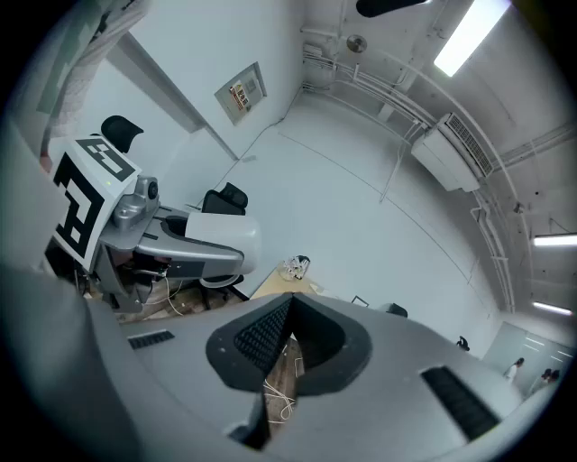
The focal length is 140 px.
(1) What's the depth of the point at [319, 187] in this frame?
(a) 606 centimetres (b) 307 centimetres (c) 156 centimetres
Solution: (c)
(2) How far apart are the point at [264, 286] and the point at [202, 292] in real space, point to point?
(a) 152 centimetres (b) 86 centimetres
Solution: (b)
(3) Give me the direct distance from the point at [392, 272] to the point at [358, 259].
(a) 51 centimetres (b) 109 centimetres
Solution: (a)
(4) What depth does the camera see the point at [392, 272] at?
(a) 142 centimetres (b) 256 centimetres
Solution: (a)
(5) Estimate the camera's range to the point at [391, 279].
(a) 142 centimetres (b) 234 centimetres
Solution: (a)
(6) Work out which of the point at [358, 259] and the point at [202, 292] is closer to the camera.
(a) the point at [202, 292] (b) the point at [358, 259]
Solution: (a)
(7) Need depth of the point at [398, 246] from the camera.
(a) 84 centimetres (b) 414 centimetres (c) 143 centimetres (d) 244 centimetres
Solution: (c)
